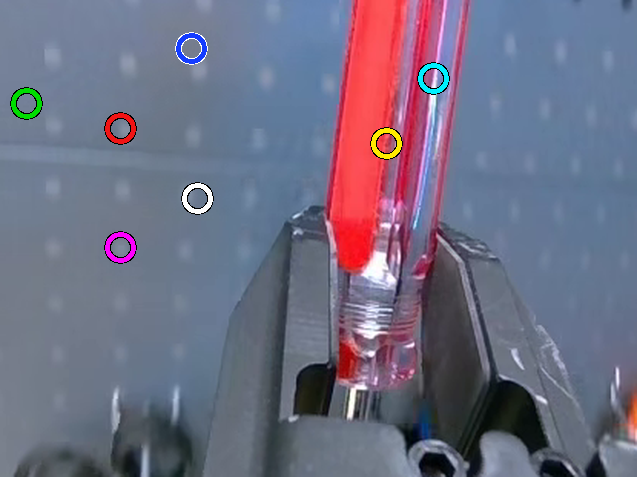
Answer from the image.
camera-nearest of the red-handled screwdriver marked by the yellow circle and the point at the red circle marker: red-handled screwdriver marked by the yellow circle
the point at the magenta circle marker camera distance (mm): 238
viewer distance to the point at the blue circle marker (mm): 219
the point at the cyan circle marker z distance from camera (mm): 108
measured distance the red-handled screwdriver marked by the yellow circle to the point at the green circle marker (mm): 160
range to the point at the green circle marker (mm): 216
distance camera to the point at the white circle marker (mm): 236
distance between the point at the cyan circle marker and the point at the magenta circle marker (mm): 166
